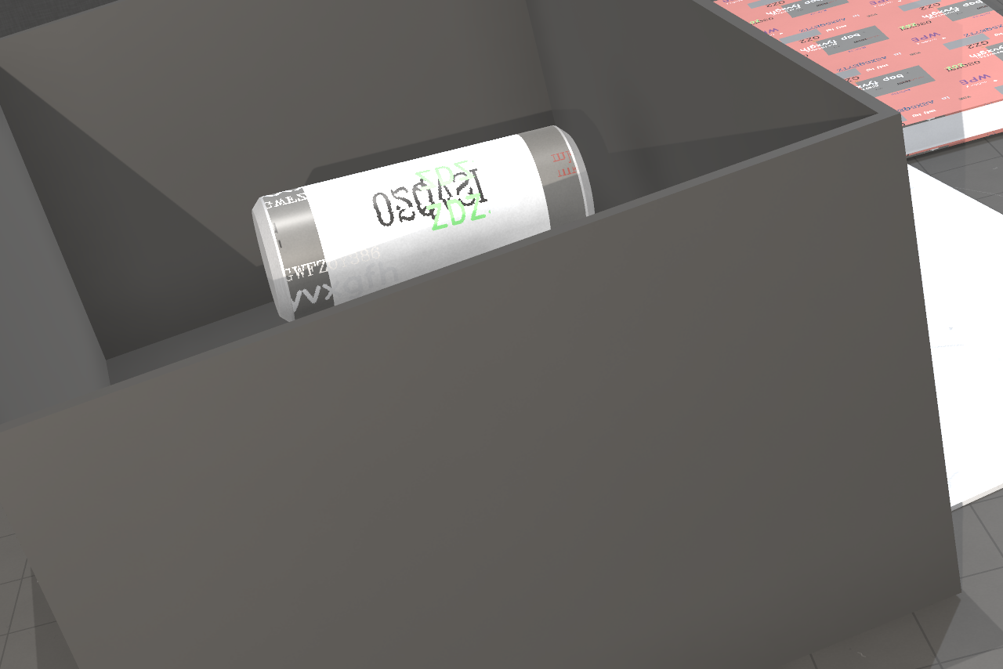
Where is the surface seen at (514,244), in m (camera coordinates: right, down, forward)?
(0.003, -0.024, 0.436)

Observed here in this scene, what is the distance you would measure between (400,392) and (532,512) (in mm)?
58

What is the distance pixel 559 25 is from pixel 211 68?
6.47 inches

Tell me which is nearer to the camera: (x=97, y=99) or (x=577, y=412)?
(x=577, y=412)

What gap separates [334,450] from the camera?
0.442 meters

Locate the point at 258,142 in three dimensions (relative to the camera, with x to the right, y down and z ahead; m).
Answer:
(-0.117, -0.093, 0.793)

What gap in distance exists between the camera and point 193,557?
17.45 inches

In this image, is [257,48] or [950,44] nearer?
[257,48]

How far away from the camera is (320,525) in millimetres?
451

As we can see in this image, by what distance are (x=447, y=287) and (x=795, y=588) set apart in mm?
160

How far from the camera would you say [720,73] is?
566 millimetres

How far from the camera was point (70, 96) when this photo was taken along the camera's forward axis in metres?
0.758

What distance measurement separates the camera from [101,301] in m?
0.804

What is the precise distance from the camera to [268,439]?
0.435 meters

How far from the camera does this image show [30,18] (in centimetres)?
417.6

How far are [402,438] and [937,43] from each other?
0.535 meters

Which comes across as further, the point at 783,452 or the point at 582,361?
the point at 783,452
